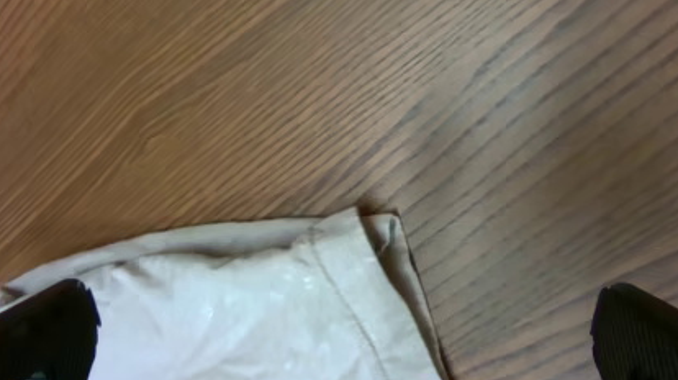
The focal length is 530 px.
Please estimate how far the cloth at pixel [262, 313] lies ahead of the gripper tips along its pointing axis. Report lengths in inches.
6.3in
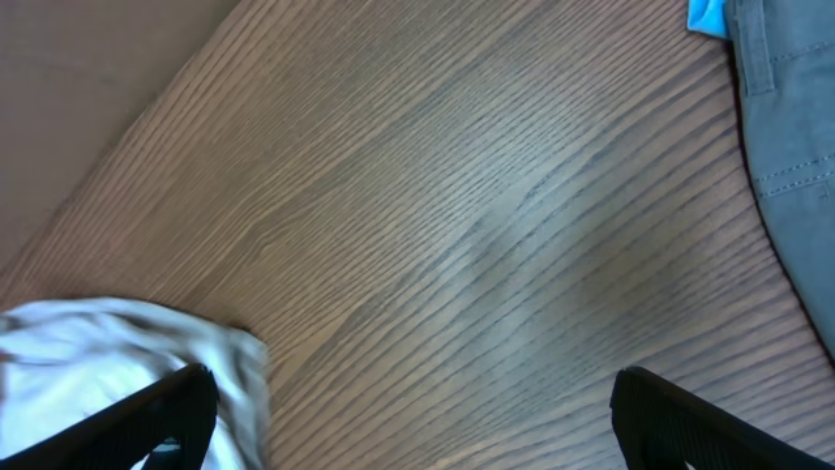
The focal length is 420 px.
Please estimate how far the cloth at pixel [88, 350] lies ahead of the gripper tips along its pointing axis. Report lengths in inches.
9.1in
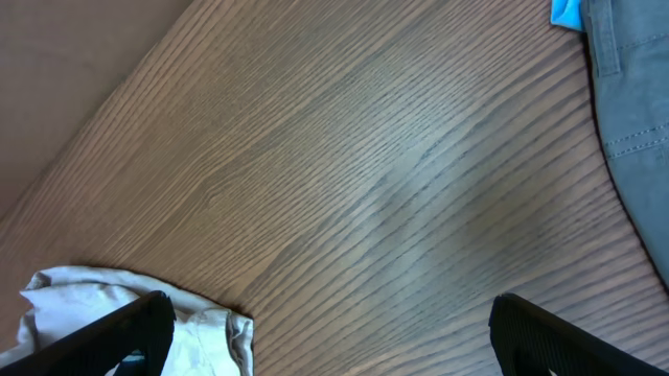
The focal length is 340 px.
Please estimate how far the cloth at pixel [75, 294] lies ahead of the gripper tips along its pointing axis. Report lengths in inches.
8.6in
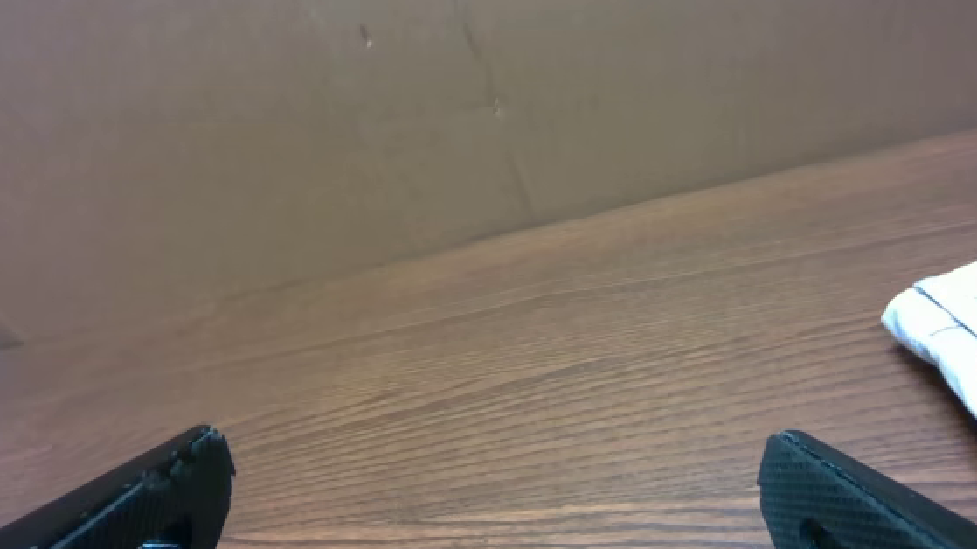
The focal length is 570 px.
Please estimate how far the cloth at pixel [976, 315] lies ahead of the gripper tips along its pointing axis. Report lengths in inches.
6.7in
